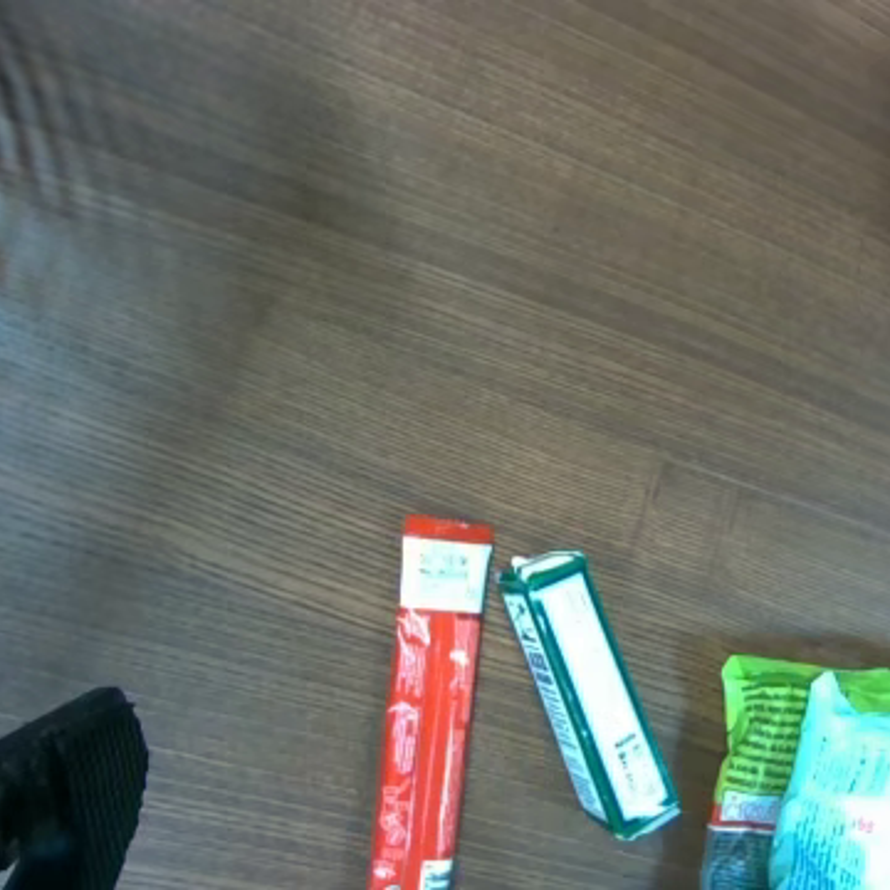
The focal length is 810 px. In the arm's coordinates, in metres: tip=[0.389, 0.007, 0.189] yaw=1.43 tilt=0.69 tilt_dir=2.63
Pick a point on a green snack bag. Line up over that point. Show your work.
Green snack bag: at (767, 683)
Spot straight below the gripper: (379, 638)
Error right in the picture ~ 0.145 m
Error up in the picture ~ -0.018 m
Picture right, in the arm's axes = (cos(yaw), sin(yaw)) = (cos(1.43), sin(1.43)) = (0.140, 0.990)
Picture up, in the arm's axes = (-sin(yaw), cos(yaw)) = (-0.990, 0.140)
Move = error right * picture right + error up * picture up = 0.145 * (0.140, 0.990) + (-0.018) * (-0.990, 0.140) = (0.038, 0.141) m
Goal = tip + move = (0.389, 0.007) + (0.038, 0.141) = (0.427, 0.148) m
Distance to move = sqrt(0.038**2 + 0.141**2) = 0.146 m
Lined up before the move (within 0.02 m)? 0.146 >= 0.02, so no
